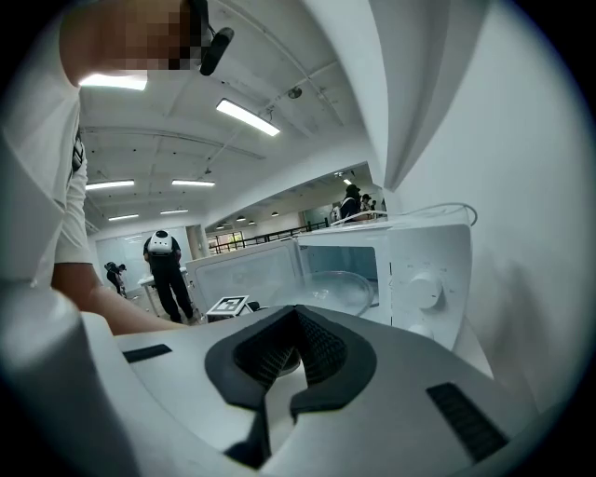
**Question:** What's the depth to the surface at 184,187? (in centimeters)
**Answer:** I'd estimate 463cm.

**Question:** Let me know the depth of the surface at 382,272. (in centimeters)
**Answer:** 21cm or so.

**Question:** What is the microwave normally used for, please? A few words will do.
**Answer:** Heating up food

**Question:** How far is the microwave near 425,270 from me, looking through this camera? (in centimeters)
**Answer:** Roughly 12cm from the viewpoint.

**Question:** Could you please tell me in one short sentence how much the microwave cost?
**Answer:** I can't tell from the photo how much the microwave cost.

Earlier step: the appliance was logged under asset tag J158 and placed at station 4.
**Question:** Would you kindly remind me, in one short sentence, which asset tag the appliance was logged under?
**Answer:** The appliance was logged under asset tag J158.

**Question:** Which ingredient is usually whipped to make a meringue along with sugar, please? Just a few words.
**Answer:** Egg whites

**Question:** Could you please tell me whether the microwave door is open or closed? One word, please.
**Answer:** Open

